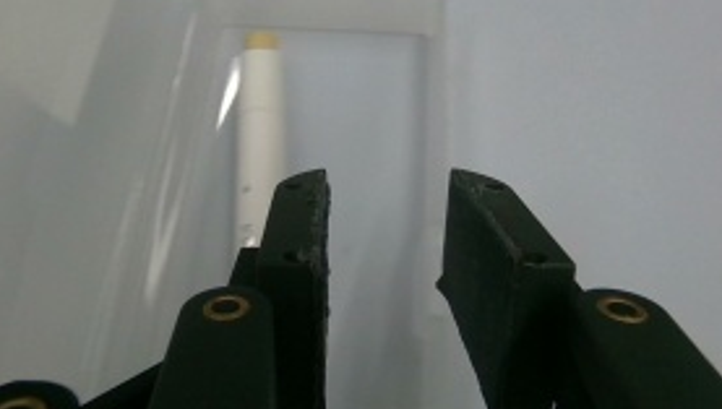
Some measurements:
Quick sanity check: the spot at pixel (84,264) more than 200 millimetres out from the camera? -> no
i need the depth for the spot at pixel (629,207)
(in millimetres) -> 157 millimetres
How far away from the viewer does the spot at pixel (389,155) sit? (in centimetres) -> 16.3 centimetres
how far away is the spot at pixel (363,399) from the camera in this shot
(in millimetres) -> 137 millimetres
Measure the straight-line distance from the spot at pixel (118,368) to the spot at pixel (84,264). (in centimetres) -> 2.7 centimetres
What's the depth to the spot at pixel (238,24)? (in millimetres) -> 178 millimetres
